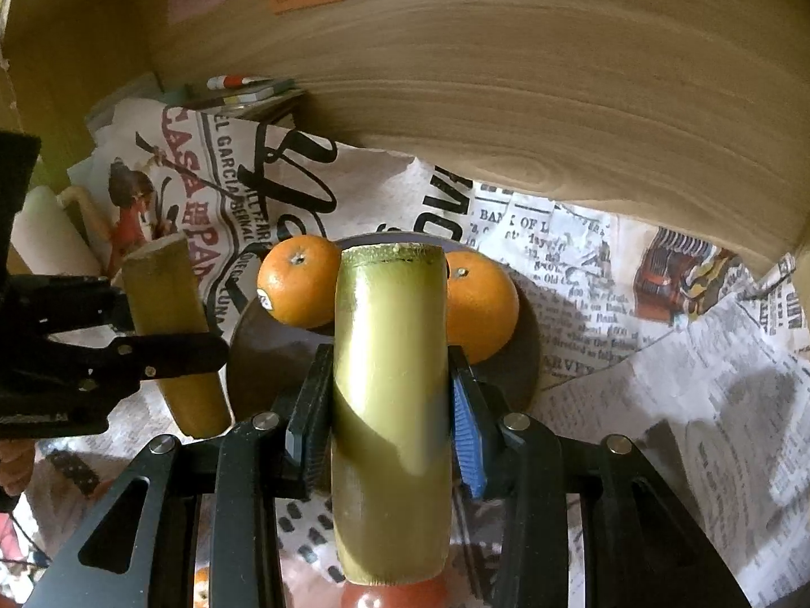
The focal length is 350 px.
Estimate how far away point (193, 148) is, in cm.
25.1
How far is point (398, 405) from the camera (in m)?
0.090
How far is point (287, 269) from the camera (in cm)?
21.0
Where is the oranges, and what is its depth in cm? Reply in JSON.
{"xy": [298, 285], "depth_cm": 20.5}
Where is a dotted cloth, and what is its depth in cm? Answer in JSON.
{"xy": [306, 536], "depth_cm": 14.0}
